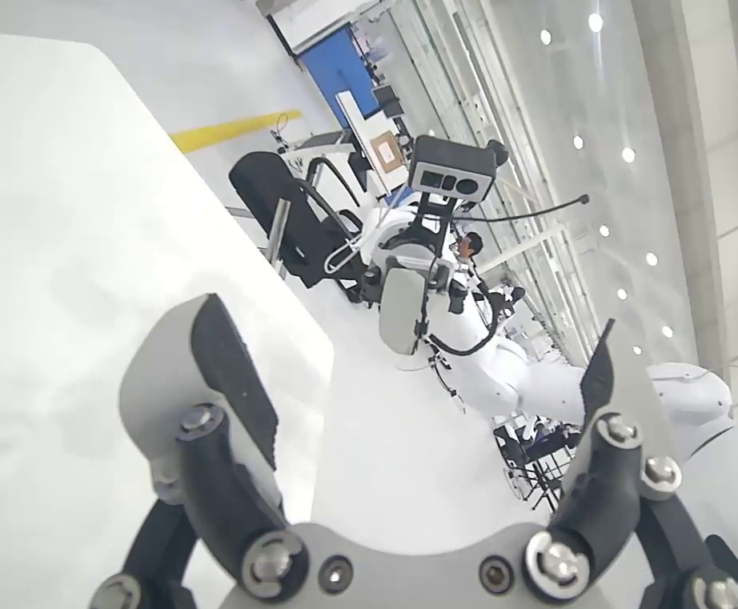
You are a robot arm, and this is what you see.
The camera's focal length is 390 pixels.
Query: Depth to the spot at pixel (627,302), please. (in meters)
Result: Maybe 5.71 metres.
Query: Which object, the spot at pixel (9,473) or the spot at pixel (251,318), has more distance to the camera?
Result: It's the spot at pixel (251,318).
Query: Can you estimate how far the spot at pixel (251,318) is from the spot at pixel (653,48)? (in meters)
Result: They're about 5.01 metres apart.
Query: The spot at pixel (334,5) is how far from the spot at pixel (581,85)? (in meters)
Result: Somewhere around 3.09 metres.
